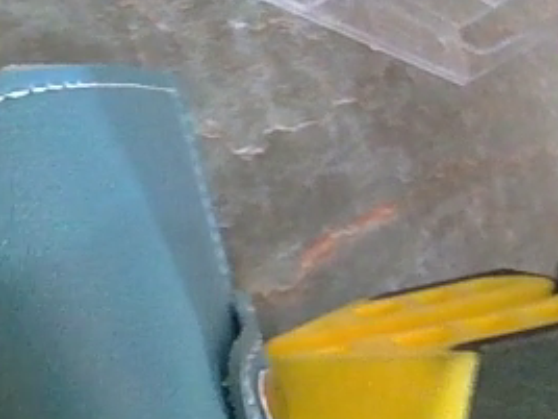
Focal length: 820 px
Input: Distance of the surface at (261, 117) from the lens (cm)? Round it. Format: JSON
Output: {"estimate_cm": 19}
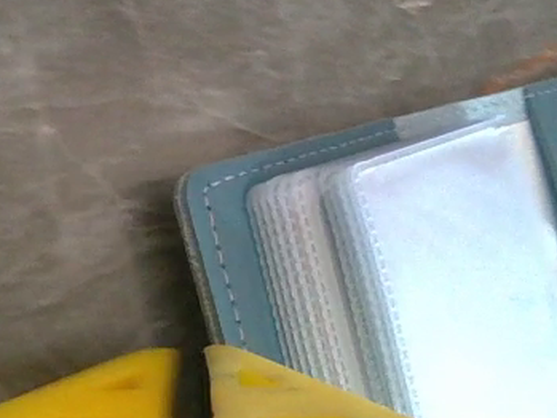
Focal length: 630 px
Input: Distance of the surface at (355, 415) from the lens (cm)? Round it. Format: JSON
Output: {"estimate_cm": 8}
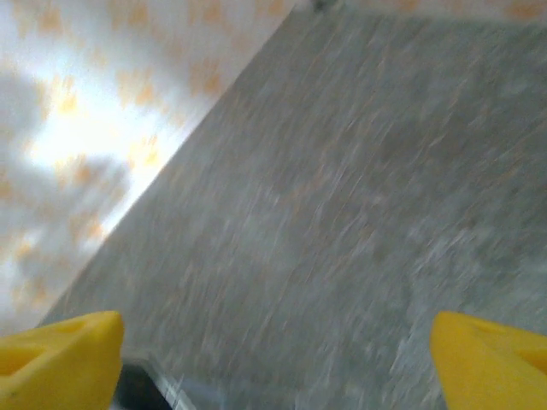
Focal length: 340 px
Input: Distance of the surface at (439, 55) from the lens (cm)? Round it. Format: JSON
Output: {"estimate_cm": 28}
